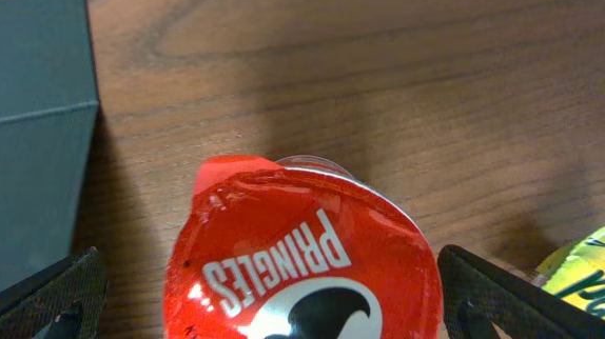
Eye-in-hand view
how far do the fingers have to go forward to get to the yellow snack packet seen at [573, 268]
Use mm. 33 millimeters
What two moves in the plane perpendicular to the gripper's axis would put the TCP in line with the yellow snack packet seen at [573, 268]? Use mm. right 124 millimeters, down 30 millimeters
